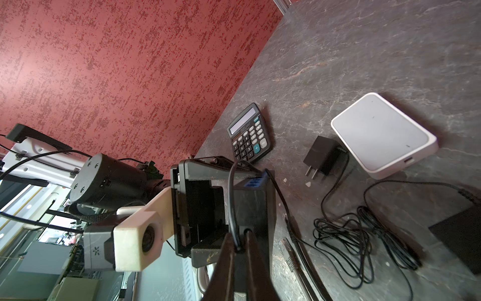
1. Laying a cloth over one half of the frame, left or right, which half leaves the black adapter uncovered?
left
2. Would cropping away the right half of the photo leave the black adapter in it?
no
